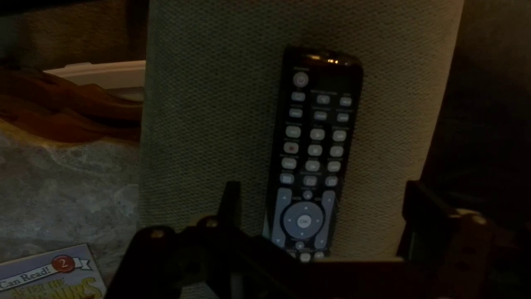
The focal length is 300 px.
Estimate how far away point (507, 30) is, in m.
0.459
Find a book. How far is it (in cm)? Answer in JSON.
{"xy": [56, 274], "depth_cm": 38.0}
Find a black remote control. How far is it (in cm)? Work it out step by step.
Pixel: (321, 78)
Edges: (272, 150), (347, 159)
Size in pixels = sqrt((347 - 272)**2 + (159 - 150)**2) = 76 px
Real size ~ 4.6 cm
Distance from the camera = focal length * real size / size in pixels = 300 * 4.6 / 76 = 18.2 cm
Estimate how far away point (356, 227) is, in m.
0.237
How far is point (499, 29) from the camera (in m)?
0.461
